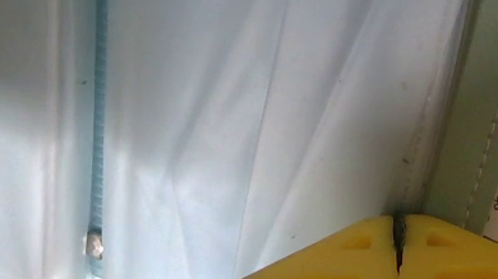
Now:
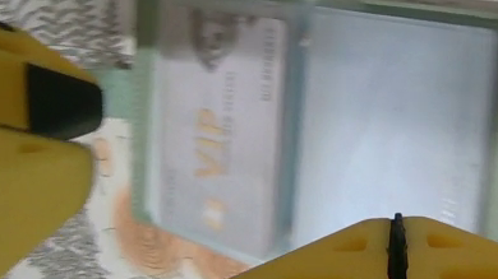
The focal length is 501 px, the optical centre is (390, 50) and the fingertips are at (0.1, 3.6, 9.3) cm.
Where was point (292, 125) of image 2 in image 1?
[82, 69]
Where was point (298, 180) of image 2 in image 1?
[98, 166]
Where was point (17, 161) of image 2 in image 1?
out of view
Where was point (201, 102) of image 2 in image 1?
out of view
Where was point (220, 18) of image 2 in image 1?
out of view
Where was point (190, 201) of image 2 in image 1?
out of view
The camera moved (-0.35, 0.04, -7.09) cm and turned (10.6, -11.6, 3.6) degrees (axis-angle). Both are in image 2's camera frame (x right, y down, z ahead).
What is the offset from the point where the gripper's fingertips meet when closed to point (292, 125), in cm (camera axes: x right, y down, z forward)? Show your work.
In image 1: (82, 69)
Lens distortion: small
Corrected for the turn = (82, 69) rotated by (-10.6, 11.6, -3.6) degrees = (206, 173)
Disparity in x = 206 - 292 = -86 px
Pixels from centre = 206 - 390 = -184 px
Depth = (focal length * move right - pixels from centre * move ahead) / disparity = (501 * (-0.35) - (-184) * (-7.09)) / (-86) = (-175.35 - 1304.56) / (-86) = -1479.91 / (-86) = 17.2 cm
Right of the camera = (x - centre x) * depth / focal length = (292 - 390) * 17.2 / 501 = -3.4 cm
Down from the camera = (y - centre y) * depth / focal length = (125 - 50) * 17.2 / 501 = 2.6 cm
From the fingertips = (right, down, depth) - fingertips = (-3.4, 2.6, 17.2) - (0.1, 3.6, 9.3) = (-3.5, -1.0, 7.9) cm
Would closing now pinch that exact spot? no
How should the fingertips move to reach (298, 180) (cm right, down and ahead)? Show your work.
In image 1: (98, 166)
Lens distortion: small
Corrected for the turn = (98, 166) rotated by (-10.6, 11.6, -3.6) degrees = (218, 269)
Disparity in y = 269 - 180 = 89 px
Pixels from centre = 269 - 50 = 219 px
Depth = (focal length * move down - pixels from centre * move ahead) / disparity = (501 * 0.04 - 219 * (-7.09)) / 89 = (20.04 - (-1552.71)) / 89 = 1572.75 / 89 = 17.7 cm
Right of the camera = (x - centre x) * depth / focal length = (298 - 390) * 17.7 / 501 = -3.3 cm
Down from the camera = (y - centre y) * depth / focal length = (180 - 50) * 17.7 / 501 = 4.6 cm
From the fingertips = (right, down, depth) - fingertips = (-3.3, 4.6, 17.7) - (0.1, 3.6, 9.3) = (-3.4, 1.0, 8.4) cm
Would closing now pinch that exact spot? no
